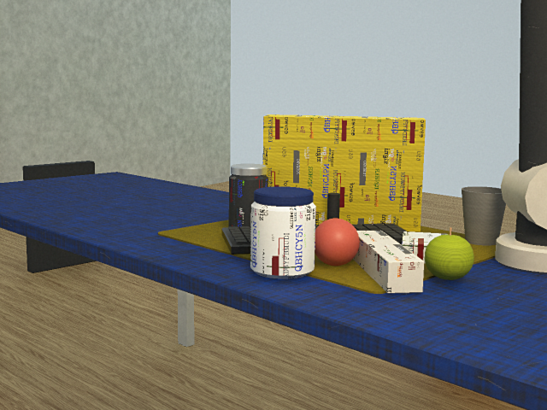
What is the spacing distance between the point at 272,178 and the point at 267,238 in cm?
34.1

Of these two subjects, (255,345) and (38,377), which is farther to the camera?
(255,345)

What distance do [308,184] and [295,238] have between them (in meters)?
0.34

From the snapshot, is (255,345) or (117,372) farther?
(255,345)

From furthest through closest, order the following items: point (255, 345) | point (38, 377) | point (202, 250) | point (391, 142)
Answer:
1. point (255, 345)
2. point (38, 377)
3. point (391, 142)
4. point (202, 250)

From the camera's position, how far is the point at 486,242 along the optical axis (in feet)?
3.85

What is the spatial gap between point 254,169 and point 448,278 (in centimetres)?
39.7

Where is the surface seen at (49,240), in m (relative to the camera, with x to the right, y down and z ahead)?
(-0.385, 0.061, 1.261)

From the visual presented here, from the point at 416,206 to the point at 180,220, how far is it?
1.398 feet

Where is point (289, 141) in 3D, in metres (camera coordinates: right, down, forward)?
(0.027, -0.110, 1.269)

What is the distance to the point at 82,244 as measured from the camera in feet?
3.88

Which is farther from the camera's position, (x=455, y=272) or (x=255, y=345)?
(x=255, y=345)

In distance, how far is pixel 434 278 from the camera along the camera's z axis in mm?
986

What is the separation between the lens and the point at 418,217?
1.26m

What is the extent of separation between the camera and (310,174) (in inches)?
50.15

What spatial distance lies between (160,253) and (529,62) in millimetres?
593

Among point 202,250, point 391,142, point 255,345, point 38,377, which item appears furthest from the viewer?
point 255,345

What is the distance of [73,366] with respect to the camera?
8.280ft

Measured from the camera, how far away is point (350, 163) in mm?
1261

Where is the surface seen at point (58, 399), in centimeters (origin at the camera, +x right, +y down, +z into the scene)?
(-66.2, 59.9, 226.6)

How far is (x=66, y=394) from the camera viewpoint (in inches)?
90.65

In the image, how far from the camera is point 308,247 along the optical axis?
967 mm

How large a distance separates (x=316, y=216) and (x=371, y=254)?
318 millimetres
